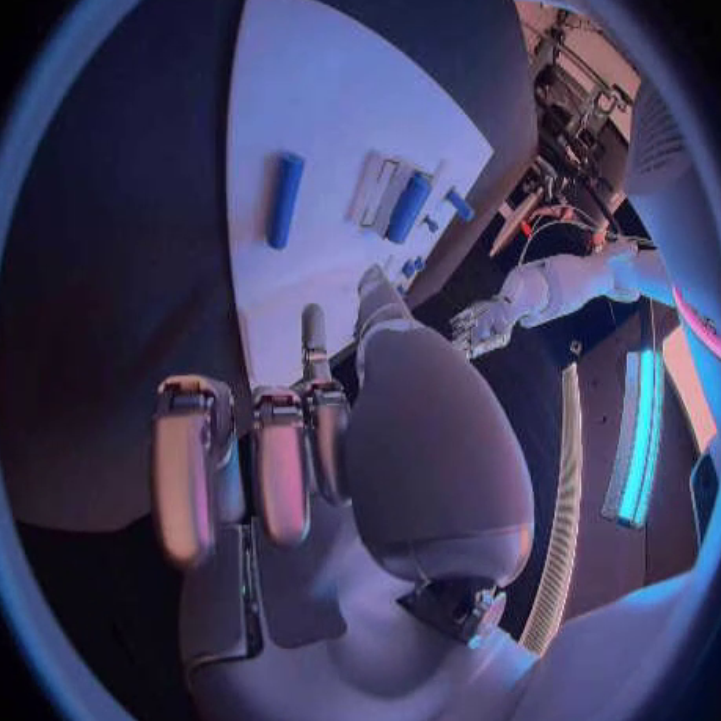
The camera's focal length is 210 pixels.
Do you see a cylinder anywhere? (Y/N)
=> Y
